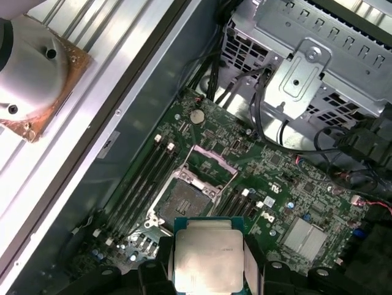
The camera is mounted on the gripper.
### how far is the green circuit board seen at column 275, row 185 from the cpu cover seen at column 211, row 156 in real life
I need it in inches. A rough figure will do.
approx 4 in

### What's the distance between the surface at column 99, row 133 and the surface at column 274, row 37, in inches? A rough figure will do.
Roughly 8 in.

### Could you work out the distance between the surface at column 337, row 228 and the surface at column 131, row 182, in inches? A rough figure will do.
I'd say 11 in.

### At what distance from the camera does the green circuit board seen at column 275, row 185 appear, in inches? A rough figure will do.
Looks like 13 in.

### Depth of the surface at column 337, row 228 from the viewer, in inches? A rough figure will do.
Close to 13 in.

